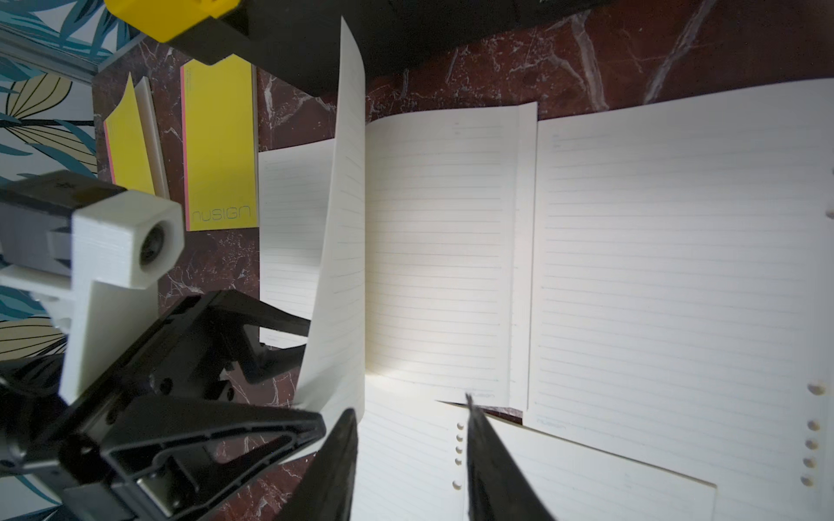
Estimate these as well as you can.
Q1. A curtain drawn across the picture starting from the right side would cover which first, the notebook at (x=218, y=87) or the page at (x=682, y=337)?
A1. The page

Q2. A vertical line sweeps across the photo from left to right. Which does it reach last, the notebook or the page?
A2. The page

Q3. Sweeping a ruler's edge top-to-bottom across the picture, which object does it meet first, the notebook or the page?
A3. The notebook

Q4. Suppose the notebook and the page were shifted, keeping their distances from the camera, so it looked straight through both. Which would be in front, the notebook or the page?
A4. The page

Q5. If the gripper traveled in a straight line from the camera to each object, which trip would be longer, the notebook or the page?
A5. The notebook

